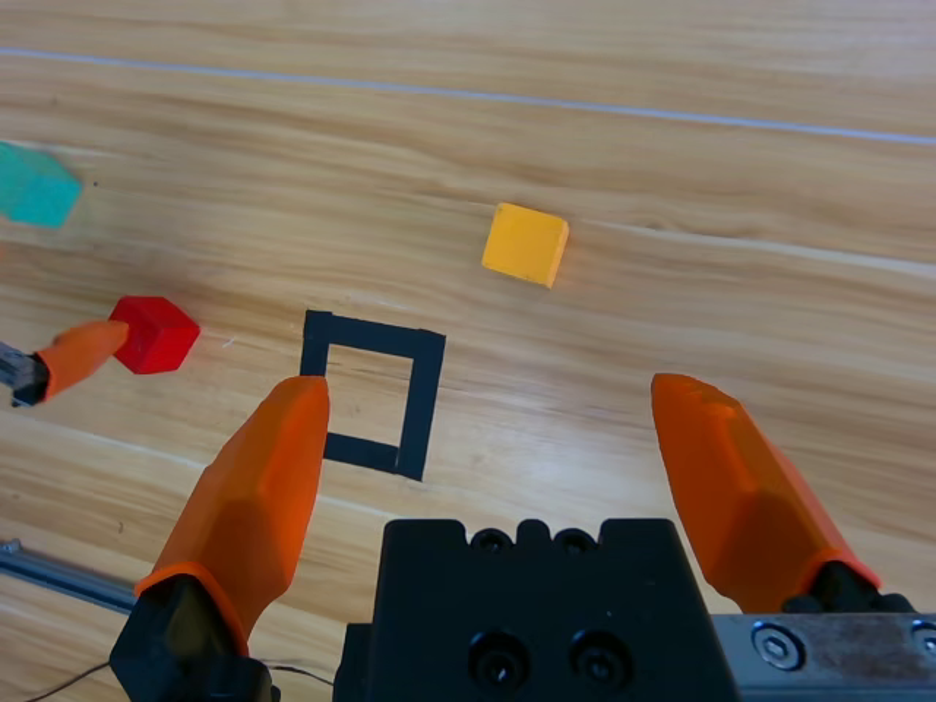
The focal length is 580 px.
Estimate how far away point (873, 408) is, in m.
0.331
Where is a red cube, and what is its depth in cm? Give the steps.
Position in the image: (152, 335)
Edges: (155, 297), (155, 373)
Apparent span = 373 - 297 = 76 px
Physical span ≈ 5.5 cm
Depth = focal length * physical span / apparent span = 580 * 5.5 / 76 = 42.0 cm
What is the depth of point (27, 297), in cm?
45.5
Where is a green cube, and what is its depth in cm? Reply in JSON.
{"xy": [38, 186], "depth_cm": 40.6}
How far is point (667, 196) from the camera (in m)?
0.344
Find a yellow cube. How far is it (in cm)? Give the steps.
Position in the image: (527, 242)
Edges: (490, 233), (563, 255)
Apparent span = sqrt((563 - 490)^2 + (255 - 233)^2) = 76 px
Physical span ≈ 4.3 cm
Depth = focal length * physical span / apparent span = 580 * 4.3 / 76 = 32.8 cm
